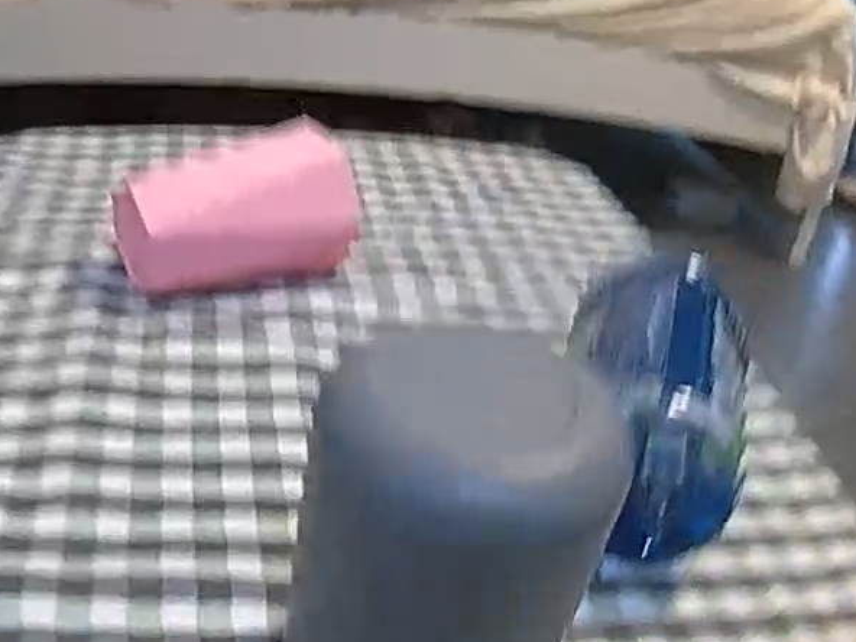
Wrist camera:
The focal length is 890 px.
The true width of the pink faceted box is 6.2cm.
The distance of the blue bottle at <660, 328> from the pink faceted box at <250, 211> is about 17.6cm.
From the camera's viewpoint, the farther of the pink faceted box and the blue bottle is the pink faceted box.
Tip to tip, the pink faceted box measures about 10.7cm.
